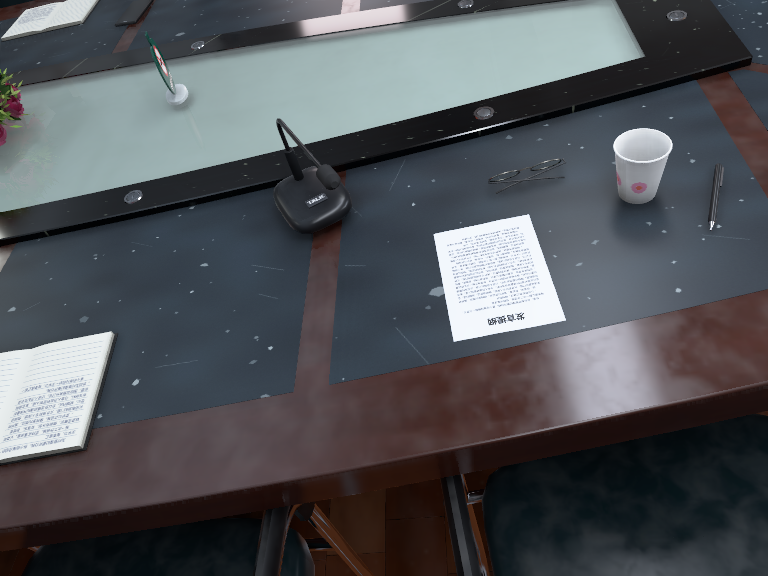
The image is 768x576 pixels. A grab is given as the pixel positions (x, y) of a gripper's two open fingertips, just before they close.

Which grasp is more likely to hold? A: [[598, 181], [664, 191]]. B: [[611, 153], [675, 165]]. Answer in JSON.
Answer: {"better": "B", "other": "slips"}

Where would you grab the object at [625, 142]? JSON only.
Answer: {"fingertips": [[607, 161], [674, 163]]}

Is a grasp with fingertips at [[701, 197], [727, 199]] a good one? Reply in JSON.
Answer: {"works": true}

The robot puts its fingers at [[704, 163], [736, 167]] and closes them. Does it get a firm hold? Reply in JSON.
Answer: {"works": false, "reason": "slips"}

